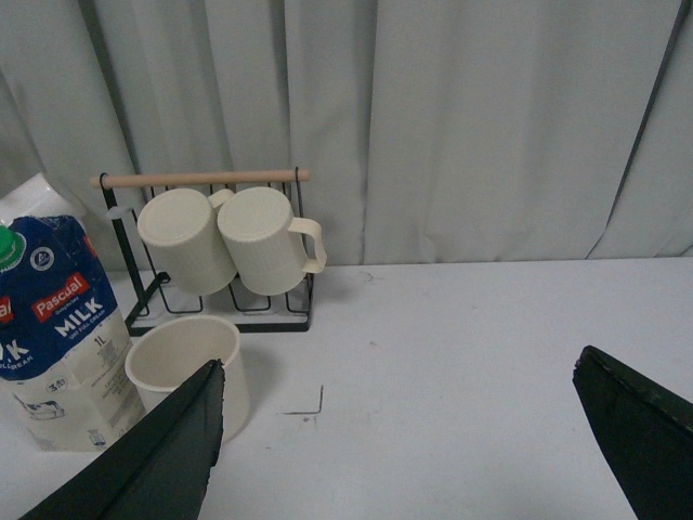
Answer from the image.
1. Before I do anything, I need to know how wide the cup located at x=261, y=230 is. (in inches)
3.5 in
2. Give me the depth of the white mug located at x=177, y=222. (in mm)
425 mm
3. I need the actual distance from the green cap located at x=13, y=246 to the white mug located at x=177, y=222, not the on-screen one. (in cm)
16.0 cm
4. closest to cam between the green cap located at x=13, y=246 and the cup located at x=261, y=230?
The green cap
